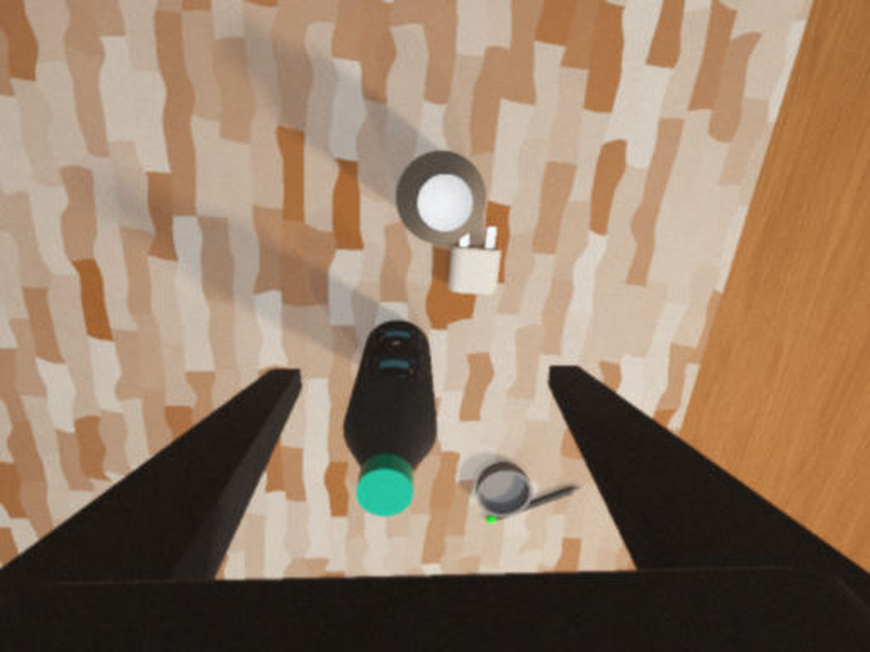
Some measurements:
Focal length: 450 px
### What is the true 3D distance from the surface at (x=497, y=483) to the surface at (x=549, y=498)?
About 5.9 cm.

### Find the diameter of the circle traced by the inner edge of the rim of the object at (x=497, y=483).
About 5.1 cm.

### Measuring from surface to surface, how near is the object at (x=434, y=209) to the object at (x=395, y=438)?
About 8.6 cm.

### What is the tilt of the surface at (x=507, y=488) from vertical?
About 90 deg.

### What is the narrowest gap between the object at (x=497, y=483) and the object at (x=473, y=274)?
About 18.2 cm.

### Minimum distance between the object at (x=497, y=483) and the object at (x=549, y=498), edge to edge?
About 0.6 cm.

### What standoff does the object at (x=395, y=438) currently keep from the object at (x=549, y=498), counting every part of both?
About 18.3 cm.

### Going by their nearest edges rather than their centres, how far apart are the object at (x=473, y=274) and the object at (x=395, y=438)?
About 4.6 cm.

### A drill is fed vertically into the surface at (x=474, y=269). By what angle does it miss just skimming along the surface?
About 90 deg.

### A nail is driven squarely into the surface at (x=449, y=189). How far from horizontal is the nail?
About 90 deg.

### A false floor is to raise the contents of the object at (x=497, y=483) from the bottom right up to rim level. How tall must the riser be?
About 1.5 cm.

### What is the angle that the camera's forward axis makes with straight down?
About 19 deg.

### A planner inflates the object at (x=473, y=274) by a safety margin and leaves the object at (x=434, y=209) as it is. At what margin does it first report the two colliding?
About 0.5 cm.

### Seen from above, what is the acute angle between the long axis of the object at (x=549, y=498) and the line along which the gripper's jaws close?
About 22 deg.

